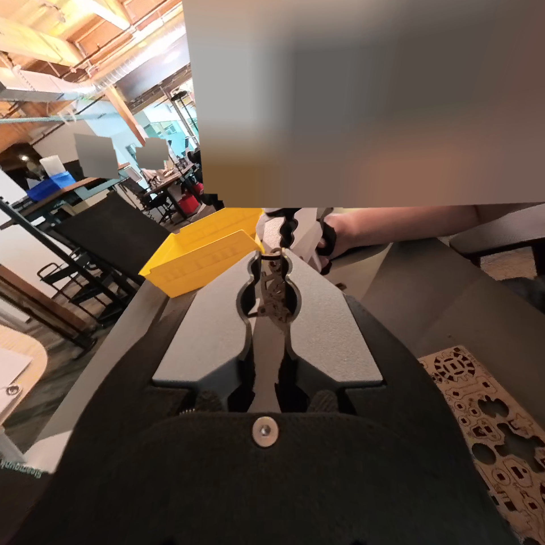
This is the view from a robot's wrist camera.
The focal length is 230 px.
[request] Is the grey table at 427,309 less than 5 inches out from the lens?
(A) No
(B) Yes
[reply] A
[request] How far does the camera sit from pixel 237,284?
(A) 2 inches
(B) 4 inches
(C) 7 inches
[reply] B
[request] Of the yellow bin at 200,262 and the punched-out wooden sheet at 486,427, which sits deeper in the scene?
(A) the punched-out wooden sheet
(B) the yellow bin
[reply] B
[request] closer one? pixel 52,191 / pixel 42,53
(A) pixel 42,53
(B) pixel 52,191
[reply] B
[request] What's the z-distance of pixel 85,349 from the camera?
(A) 844 inches
(B) 181 inches
(C) 84 inches
(D) 391 inches
[reply] C
[request] Compute the norm of the vector from the punched-out wooden sheet at 486,427 to the grey table at 427,309.
(A) 7 inches
(B) 5 inches
[reply] B
[request] Determine whether pixel 163,239 is positioned farther from the camera than pixel 182,344.
(A) No
(B) Yes
[reply] B
